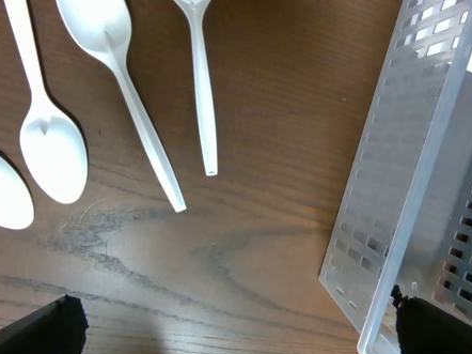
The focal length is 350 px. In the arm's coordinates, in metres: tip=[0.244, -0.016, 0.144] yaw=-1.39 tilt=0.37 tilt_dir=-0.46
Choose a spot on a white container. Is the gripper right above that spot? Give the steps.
White container: at (456, 224)
Going straight down, the gripper lands at: (186, 204)
Offset right in the image ≈ 0.224 m
Offset up in the image ≈ -0.022 m
Image right, in the arm's axes = (cos(yaw), sin(yaw)) = (cos(-1.39), sin(-1.39)) = (0.180, -0.984)
Image up, in the arm's axes = (-sin(yaw), cos(yaw)) = (0.984, 0.180)
Move = offset right * image right + offset up * image up = 0.224 * (0.180, -0.984) + (-0.022) * (0.984, 0.180) = (0.019, -0.224) m
Goal = tip + move = (0.244, -0.016) + (0.019, -0.224) = (0.263, -0.240) m
Distance to move = sqrt(0.019^2 + (-0.224)^2) = 0.225 m
Lined up (within 0.02 m)? 0.225 >= 0.02, so no
